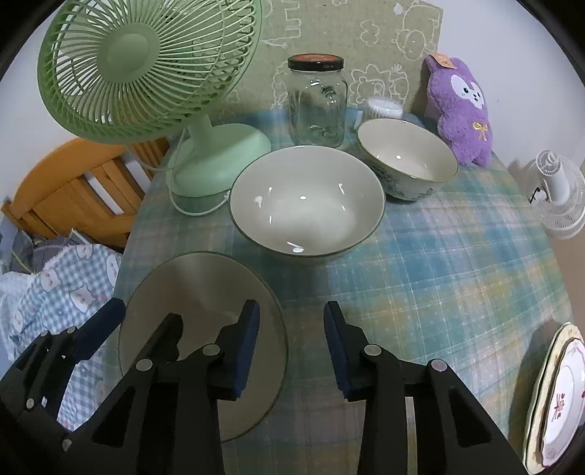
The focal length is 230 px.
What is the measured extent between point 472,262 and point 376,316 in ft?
0.482

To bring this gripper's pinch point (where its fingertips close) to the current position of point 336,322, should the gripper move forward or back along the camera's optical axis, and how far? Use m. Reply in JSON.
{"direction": "back", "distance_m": 0.032}

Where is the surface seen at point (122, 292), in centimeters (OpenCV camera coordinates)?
(-20.5, 5.2, 21.5)

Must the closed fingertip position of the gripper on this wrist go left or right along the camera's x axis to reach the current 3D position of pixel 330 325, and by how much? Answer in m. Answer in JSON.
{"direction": "right", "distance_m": 0.018}

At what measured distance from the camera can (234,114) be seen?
1.217ft

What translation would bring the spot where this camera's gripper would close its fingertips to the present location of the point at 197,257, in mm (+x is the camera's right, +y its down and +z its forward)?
(-65, -32, 16)

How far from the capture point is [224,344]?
81mm

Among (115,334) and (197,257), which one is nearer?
(197,257)

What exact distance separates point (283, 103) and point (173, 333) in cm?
41.4

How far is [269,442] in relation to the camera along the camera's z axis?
5.38 inches

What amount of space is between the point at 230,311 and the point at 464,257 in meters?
0.255

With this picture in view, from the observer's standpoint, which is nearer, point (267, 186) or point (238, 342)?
point (238, 342)

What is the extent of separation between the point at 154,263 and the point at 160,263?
0.033ft

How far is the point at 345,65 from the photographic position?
0.290 meters

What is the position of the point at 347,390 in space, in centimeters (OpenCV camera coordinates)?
(1.9, 4.7, 6.4)

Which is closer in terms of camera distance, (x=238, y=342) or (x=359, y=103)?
(x=238, y=342)

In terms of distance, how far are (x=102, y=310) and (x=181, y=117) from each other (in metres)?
0.180

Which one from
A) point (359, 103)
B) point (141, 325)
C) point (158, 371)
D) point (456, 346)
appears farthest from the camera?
point (359, 103)

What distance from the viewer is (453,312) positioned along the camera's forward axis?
7.03 inches

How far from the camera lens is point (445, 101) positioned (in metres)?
0.251

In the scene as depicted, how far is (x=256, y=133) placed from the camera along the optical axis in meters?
0.318

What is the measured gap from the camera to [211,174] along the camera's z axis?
0.905 feet

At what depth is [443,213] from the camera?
241 mm

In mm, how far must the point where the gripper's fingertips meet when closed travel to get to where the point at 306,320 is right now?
69

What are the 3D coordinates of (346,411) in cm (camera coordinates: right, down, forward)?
(4.6, 13.3, 14.7)

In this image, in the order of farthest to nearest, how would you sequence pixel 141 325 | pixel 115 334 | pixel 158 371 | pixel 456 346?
pixel 115 334 → pixel 456 346 → pixel 141 325 → pixel 158 371

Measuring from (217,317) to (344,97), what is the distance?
11.36 inches
